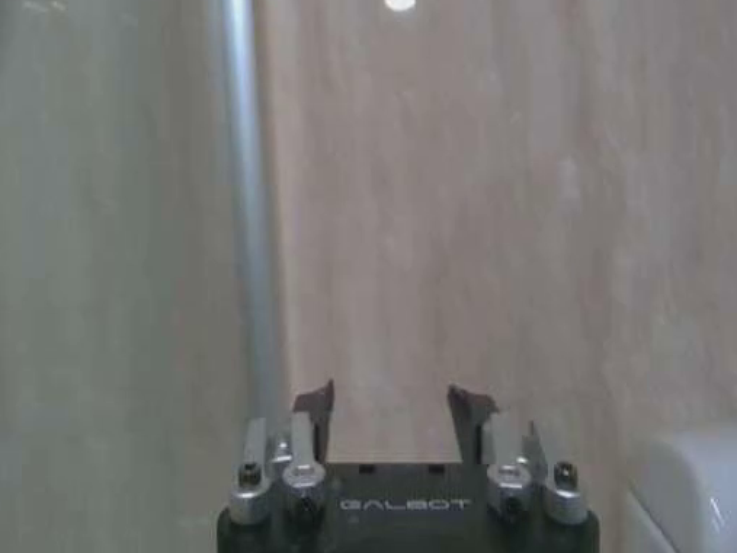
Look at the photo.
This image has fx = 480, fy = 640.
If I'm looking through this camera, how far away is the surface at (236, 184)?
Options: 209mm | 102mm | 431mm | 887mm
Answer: 431mm
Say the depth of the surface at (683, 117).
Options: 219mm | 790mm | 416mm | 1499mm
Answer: 416mm
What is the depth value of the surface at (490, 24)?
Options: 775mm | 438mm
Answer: 438mm
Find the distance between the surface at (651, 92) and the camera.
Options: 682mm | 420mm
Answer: 420mm
